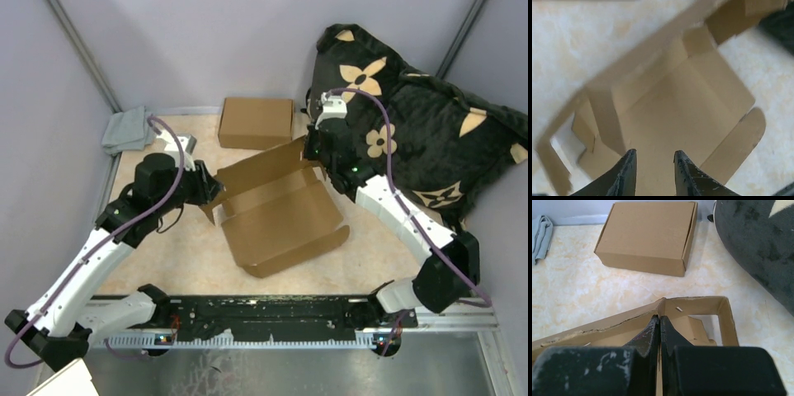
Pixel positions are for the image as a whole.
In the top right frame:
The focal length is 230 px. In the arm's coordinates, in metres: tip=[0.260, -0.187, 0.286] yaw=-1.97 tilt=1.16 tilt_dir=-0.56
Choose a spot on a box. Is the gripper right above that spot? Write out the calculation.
Box: at (682, 103)
Spot straight below the gripper: (607, 175)
Gap right in the picture ~ 0.146 m
Gap up in the picture ~ 0.151 m
Picture right, in the arm's axes = (cos(yaw), sin(yaw)) = (cos(-1.97), sin(-1.97)) = (-0.389, -0.921)
Picture up, in the arm's axes = (-sin(yaw), cos(yaw)) = (0.921, -0.389)
Move = gap right * picture right + gap up * picture up = 0.146 * (-0.389, -0.921) + 0.151 * (0.921, -0.389) = (0.082, -0.193) m
Target = tip + move = (0.260, -0.187) + (0.082, -0.193) = (0.342, -0.380) m
Distance to move = sqrt(0.082**2 + (-0.193)**2) = 0.210 m
Lined up (within 0.02 m)? 0.210 >= 0.02, so no
